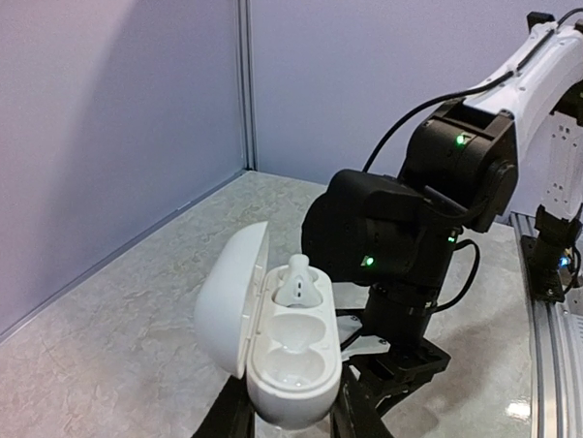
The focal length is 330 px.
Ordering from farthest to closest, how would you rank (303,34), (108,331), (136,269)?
(303,34) > (136,269) > (108,331)

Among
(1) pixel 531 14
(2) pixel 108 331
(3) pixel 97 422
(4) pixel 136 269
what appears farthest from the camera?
(4) pixel 136 269

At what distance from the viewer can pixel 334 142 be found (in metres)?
0.83

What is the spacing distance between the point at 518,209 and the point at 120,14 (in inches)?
38.02

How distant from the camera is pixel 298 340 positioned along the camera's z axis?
84mm

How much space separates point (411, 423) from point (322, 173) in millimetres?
689

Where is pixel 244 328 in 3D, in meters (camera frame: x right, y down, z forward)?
(-0.011, 0.027, 0.077)

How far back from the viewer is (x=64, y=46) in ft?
1.30

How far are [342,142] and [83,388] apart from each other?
755 mm

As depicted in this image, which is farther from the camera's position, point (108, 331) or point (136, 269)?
point (136, 269)

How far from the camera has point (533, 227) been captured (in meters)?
0.63

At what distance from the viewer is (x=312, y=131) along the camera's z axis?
0.84 m

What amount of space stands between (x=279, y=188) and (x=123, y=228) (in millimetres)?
382

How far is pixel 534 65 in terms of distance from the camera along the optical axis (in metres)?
0.21

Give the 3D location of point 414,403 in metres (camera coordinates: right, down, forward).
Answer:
(0.142, 0.213, 0.322)

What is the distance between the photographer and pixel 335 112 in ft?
2.60

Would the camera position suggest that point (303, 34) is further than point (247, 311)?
Yes

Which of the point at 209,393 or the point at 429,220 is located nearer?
the point at 429,220

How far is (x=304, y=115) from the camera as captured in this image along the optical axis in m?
0.84

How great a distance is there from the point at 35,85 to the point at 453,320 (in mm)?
728

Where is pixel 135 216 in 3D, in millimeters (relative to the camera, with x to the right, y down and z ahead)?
(-326, -4, 636)

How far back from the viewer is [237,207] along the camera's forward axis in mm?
728

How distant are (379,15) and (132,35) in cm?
52.7
